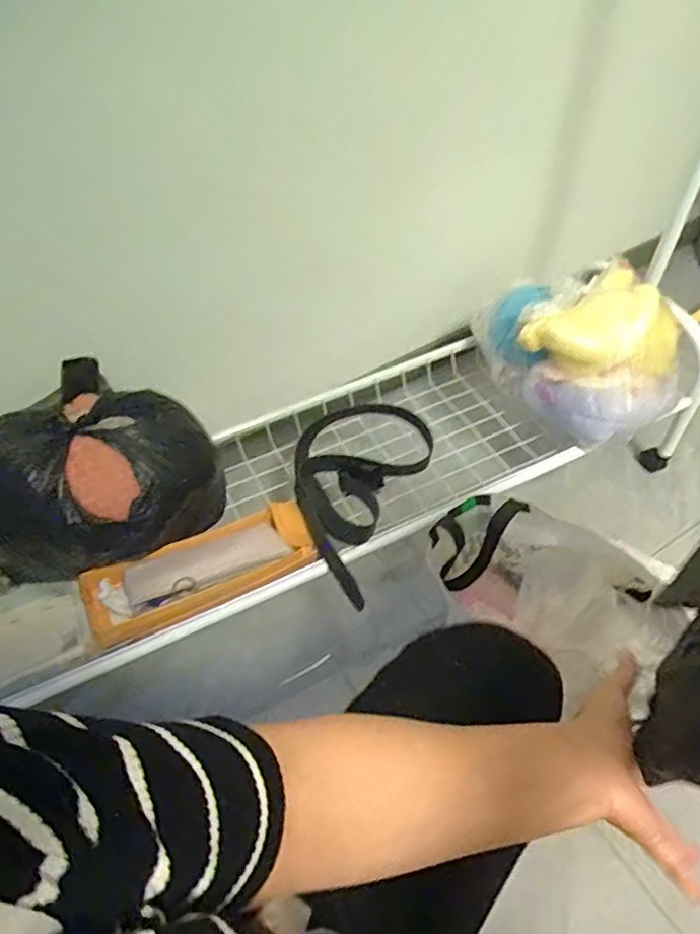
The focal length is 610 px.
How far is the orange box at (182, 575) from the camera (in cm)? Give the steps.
Edges: (86, 616), (309, 532)
Actual size ≈ 30.6 cm
Size in pixels = √((309 - 86)² + (616 - 532)²) = 238 px
Depth = focal length × actual size / size in pixels = 610 × 30.6 / 238 = 78.4 cm
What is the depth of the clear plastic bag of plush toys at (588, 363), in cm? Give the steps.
Edges: (497, 385), (671, 310)
Actual size ≈ 27.8 cm
Size in pixels = √((671 - 497)² + (385 - 310)²) = 189 px
Depth = focal length × actual size / size in pixels = 610 × 27.8 / 189 = 89.7 cm
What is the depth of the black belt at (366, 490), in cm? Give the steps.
Edges: (418, 416), (339, 588)
Actual size ≈ 27.7 cm
Size in pixels = √((418 - 339)² + (588 - 416)²) = 189 px
Depth = focal length × actual size / size in pixels = 610 × 27.7 / 189 = 89.4 cm
